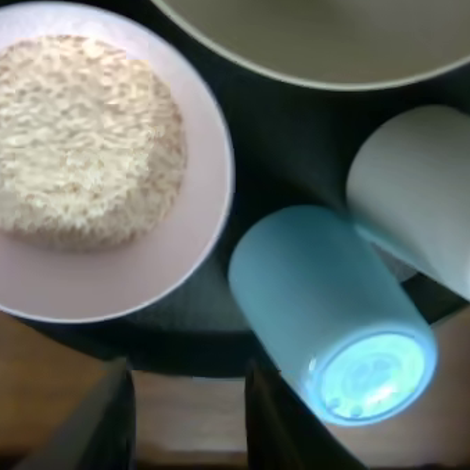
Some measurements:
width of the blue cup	0.063 m.
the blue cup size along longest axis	0.102 m.
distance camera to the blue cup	0.174 m.
